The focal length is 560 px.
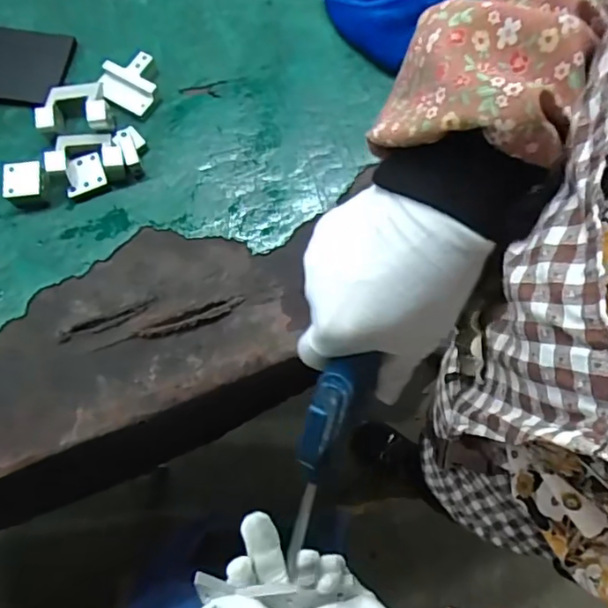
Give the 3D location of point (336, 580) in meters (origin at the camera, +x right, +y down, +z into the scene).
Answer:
(0.020, 0.174, 0.350)

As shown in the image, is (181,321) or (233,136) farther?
(233,136)

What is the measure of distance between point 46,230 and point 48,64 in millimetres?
192

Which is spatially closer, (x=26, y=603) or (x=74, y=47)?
(x=74, y=47)

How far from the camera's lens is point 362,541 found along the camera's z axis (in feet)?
3.720

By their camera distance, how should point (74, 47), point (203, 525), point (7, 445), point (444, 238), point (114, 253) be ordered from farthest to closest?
point (203, 525)
point (74, 47)
point (114, 253)
point (7, 445)
point (444, 238)

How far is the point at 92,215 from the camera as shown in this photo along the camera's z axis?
54.1cm

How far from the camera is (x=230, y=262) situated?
0.523 m

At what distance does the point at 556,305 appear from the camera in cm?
19.8

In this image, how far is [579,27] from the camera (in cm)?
22.7

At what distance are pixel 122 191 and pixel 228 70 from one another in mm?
170

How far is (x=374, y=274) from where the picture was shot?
259 mm

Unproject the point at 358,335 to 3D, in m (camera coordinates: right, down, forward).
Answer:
(0.026, 0.015, 0.268)

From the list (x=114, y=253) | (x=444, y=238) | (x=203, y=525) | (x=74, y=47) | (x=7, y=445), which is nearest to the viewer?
(x=444, y=238)

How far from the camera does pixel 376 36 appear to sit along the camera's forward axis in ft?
1.884

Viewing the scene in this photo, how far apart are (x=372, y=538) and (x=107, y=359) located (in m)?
0.828

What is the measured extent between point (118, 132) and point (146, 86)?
2.34 inches

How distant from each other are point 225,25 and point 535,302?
1.703 ft

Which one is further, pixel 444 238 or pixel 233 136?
pixel 233 136

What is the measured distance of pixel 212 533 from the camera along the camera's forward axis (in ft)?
3.284

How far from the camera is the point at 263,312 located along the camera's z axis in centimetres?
50.8

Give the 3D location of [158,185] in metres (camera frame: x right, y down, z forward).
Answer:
(-0.145, -0.118, 0.555)

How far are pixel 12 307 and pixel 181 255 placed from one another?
6.42 inches
